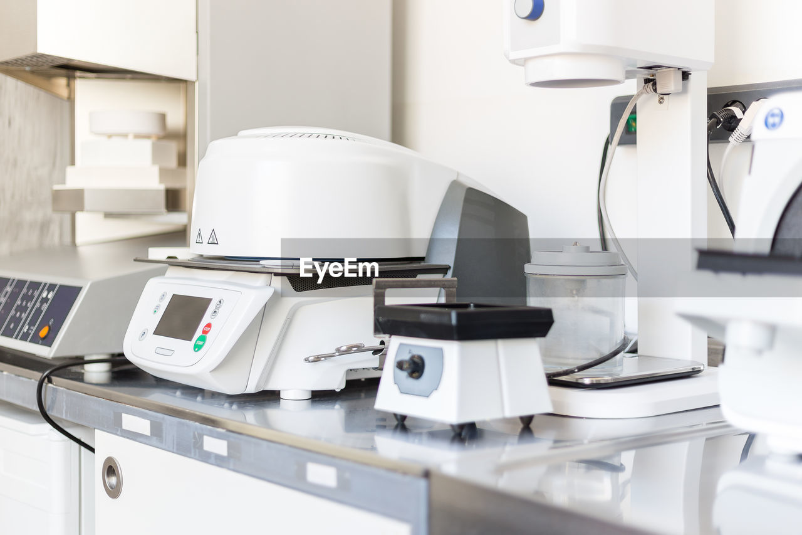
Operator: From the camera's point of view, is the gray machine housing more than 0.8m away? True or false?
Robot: True
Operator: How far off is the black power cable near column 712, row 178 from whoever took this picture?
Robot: 1.57m
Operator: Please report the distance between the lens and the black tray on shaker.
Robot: 1.20m
